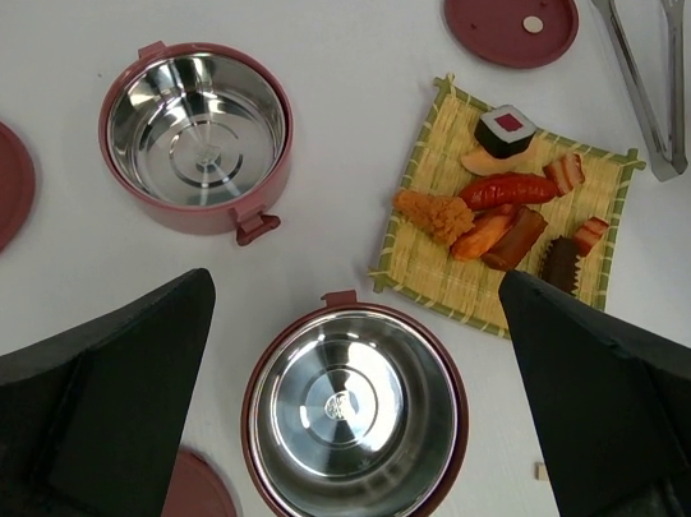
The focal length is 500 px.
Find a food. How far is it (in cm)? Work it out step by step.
Position in the image: (443, 216)
Opposite edges: (410, 190), (464, 233)
Size in the image = √((464 - 410)² + (233 - 190)²) = 69 px
Physical size ≈ 5.9 cm
Distance from the camera = focal length · physical size / size in the image = 500 · 5.9 / 69 = 42.8 cm
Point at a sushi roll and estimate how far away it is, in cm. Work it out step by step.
Position in the image: (506, 132)
Opposite edges: (485, 113), (522, 150)
Size in the image = √((522 - 485)² + (150 - 113)²) = 52 px
Physical size ≈ 4.8 cm
Distance from the camera = focal length · physical size / size in the image = 500 · 4.8 / 52 = 46.2 cm
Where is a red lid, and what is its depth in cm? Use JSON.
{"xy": [508, 10], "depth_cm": 53.5}
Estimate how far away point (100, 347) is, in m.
0.088
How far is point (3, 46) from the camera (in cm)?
44.1
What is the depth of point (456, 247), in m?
0.428
